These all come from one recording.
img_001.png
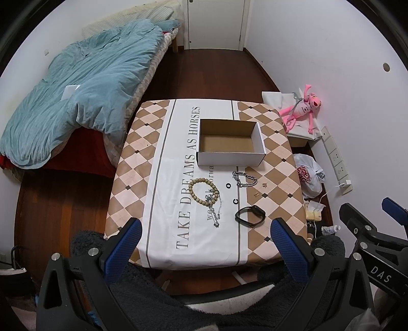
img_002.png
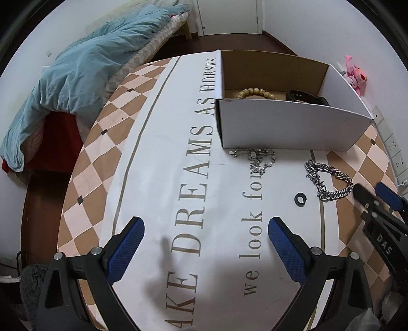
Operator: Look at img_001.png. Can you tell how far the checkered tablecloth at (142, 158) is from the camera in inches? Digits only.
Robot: 17.9
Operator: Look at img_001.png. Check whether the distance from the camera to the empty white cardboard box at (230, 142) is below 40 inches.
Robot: Yep
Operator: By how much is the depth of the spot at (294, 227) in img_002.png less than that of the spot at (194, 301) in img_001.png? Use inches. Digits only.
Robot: 7.0
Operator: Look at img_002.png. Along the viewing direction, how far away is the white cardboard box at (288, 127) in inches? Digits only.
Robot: 5.2
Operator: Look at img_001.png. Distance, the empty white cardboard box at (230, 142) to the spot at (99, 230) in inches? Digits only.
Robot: 35.2
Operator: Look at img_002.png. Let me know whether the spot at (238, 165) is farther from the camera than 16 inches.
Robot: Nope
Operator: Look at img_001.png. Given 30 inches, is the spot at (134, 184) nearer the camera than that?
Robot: Yep
